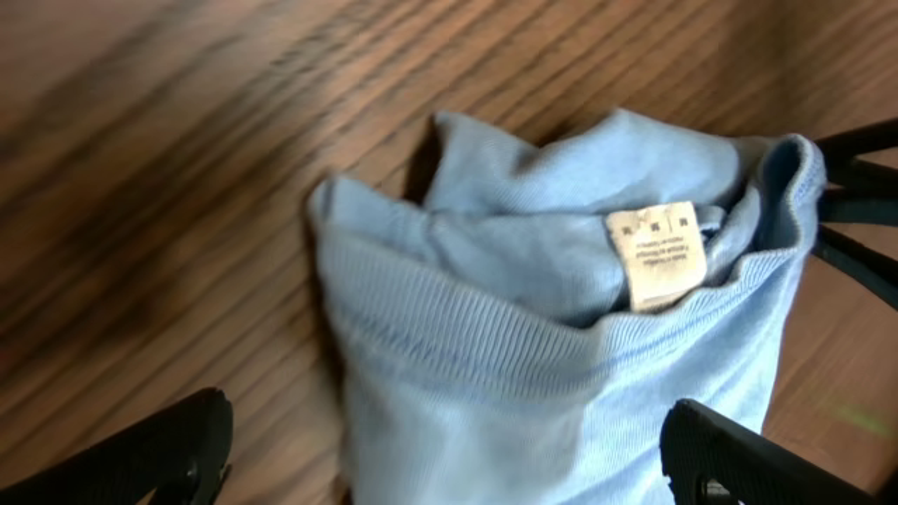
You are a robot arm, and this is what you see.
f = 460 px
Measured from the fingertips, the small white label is 7.5 centimetres away.
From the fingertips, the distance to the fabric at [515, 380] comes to 2.7 centimetres.
